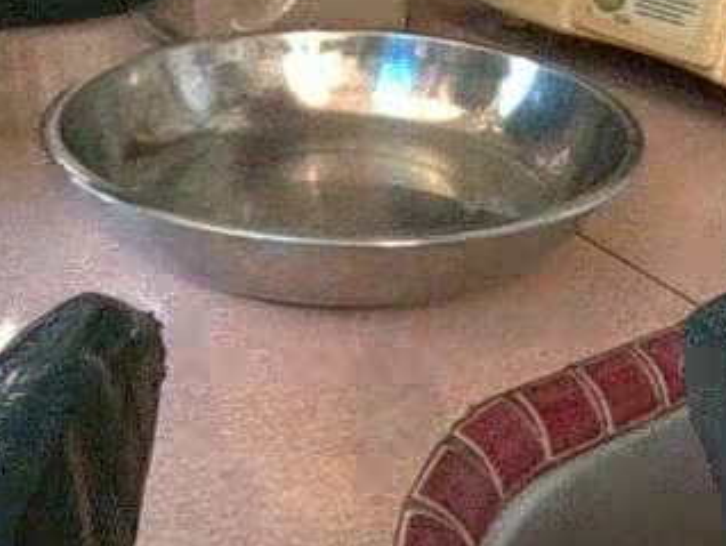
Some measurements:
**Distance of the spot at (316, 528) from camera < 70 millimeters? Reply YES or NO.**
NO

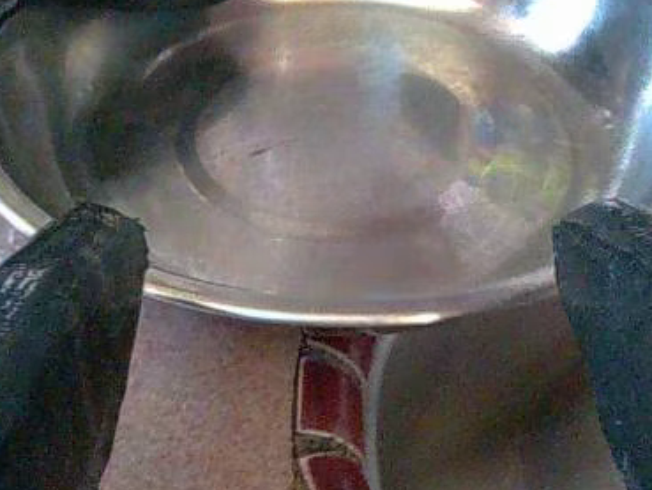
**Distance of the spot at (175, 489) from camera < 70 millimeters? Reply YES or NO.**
NO

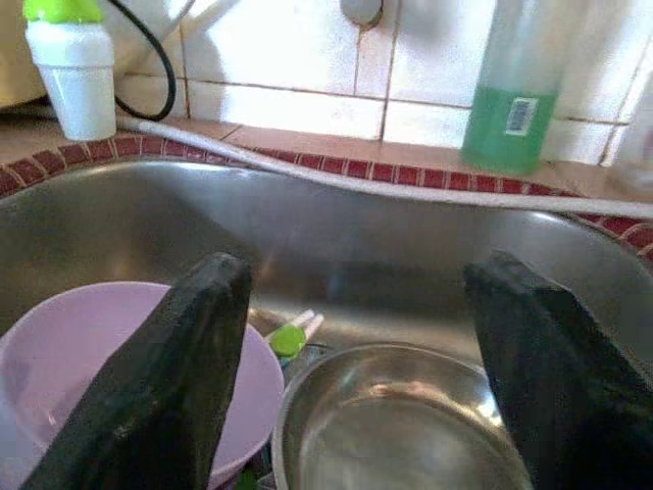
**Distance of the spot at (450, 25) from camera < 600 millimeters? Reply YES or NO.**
YES

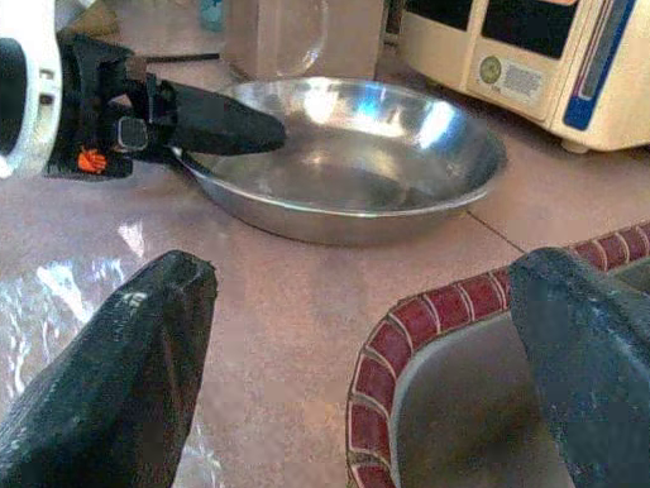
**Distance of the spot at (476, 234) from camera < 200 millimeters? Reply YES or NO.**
NO

